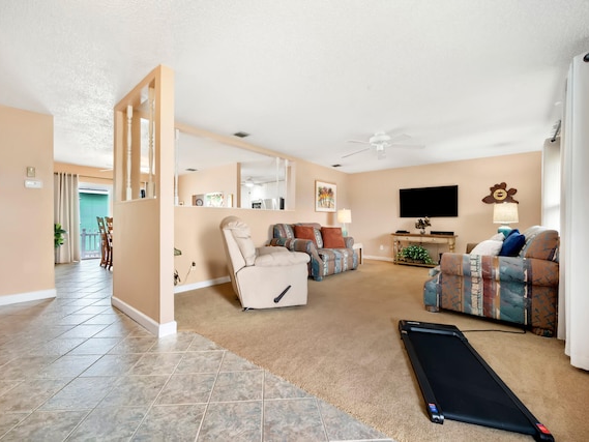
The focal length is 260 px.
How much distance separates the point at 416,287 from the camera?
3.98 metres

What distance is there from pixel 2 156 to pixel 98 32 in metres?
2.45

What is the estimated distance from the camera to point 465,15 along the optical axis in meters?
1.74

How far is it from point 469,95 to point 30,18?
12.6 feet

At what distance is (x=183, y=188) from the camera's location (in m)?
8.20

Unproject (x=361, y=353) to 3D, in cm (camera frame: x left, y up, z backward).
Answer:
(-50, -99, -197)

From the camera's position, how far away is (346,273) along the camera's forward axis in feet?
16.2

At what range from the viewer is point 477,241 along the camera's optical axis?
18.5 feet

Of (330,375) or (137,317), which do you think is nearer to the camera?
(330,375)

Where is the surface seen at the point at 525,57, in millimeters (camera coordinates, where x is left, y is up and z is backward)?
(-1904, 1352, -2215)

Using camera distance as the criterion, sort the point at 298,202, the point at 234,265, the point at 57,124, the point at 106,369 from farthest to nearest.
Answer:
the point at 298,202 → the point at 57,124 → the point at 234,265 → the point at 106,369

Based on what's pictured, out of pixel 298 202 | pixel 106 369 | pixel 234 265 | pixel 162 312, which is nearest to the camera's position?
pixel 106 369

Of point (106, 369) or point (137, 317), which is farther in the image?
point (137, 317)

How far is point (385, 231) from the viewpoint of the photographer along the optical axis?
679cm

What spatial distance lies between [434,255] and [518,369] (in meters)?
4.57

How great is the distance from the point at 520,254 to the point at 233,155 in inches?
193

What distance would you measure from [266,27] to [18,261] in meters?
3.90

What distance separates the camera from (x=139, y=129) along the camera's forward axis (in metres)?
2.92

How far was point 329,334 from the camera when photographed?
7.49 ft

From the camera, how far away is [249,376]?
1664mm

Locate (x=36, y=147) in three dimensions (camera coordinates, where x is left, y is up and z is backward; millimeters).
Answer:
(3294, 937, -3217)

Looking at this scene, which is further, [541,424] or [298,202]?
[298,202]

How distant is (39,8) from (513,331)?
438cm
